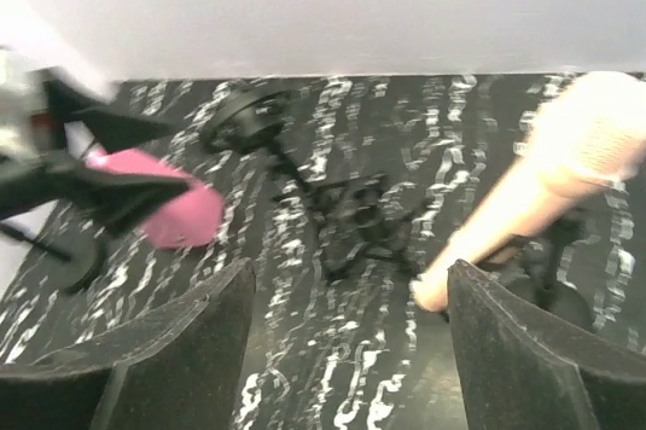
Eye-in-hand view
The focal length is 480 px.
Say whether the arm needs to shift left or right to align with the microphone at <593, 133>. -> To grasp the microphone at <593, 133>, the jaws have to slide right.
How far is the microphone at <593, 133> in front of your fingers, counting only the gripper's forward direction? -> Moving straight along its axis, the tool tip reaches the level of the microphone at <593, 133> after 80 millimetres.
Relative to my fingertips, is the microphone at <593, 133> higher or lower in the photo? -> In the photo, the microphone at <593, 133> appears higher than the fingertips.
